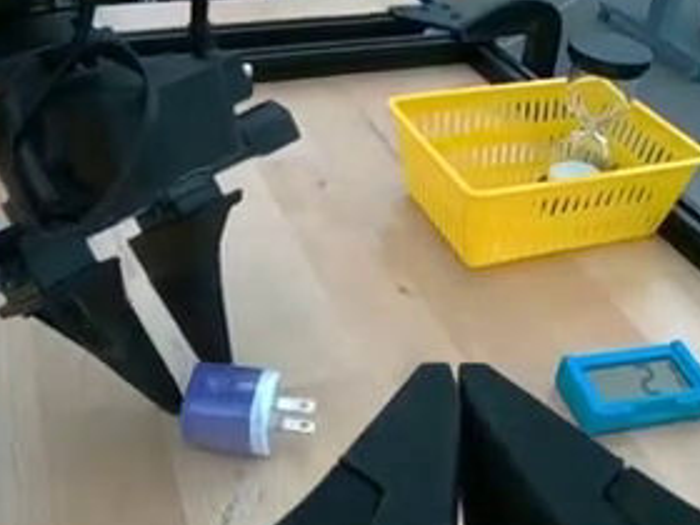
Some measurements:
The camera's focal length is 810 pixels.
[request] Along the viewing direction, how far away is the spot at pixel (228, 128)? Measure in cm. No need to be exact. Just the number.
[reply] 28
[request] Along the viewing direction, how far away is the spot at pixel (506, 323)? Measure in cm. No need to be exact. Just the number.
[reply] 40
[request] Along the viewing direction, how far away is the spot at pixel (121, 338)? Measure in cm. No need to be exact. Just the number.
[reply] 31
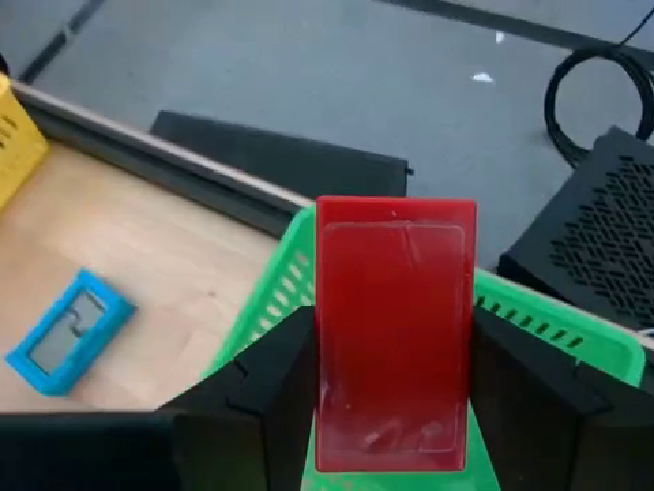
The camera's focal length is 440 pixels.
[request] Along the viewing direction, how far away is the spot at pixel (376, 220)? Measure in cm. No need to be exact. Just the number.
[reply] 9
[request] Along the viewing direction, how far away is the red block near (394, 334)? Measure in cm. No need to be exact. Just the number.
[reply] 9
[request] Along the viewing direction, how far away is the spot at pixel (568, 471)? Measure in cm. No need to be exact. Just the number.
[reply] 6
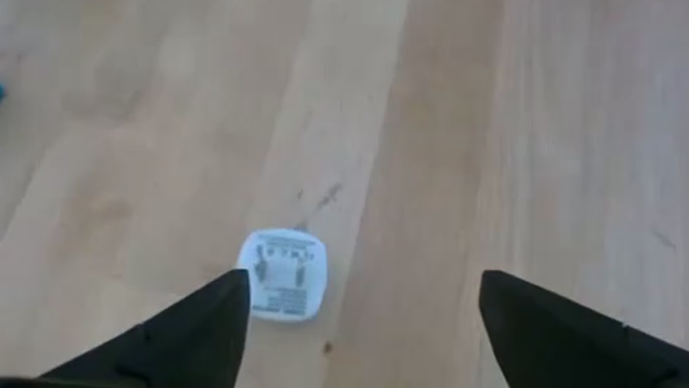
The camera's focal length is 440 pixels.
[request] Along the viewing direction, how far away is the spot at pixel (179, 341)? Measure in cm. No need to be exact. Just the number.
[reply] 7
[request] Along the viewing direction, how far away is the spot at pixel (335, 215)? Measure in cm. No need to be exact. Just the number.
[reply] 18
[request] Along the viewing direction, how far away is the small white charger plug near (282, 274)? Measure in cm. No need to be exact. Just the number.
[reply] 14
